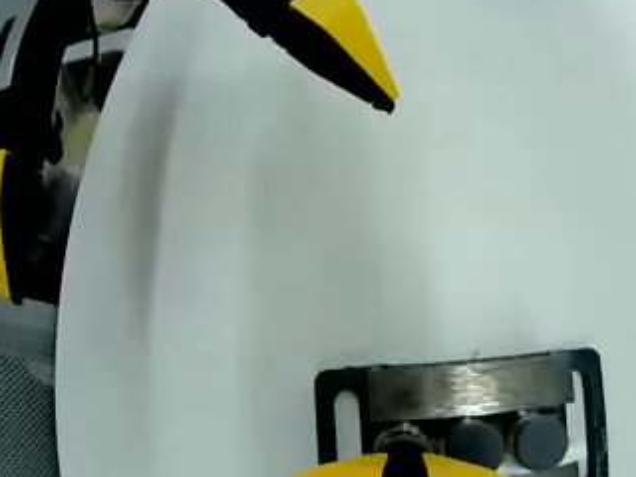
[INFO] depth margin the spot at (249, 104) over the spot at (356, 40): 14.3 cm
[INFO] less depth (the spot at (529, 348) vs the spot at (48, 380)): the spot at (529, 348)
[INFO] more remote of the spot at (485, 124) and the spot at (549, 273): the spot at (485, 124)
[INFO] measured depth of the spot at (553, 150): 21.2 cm
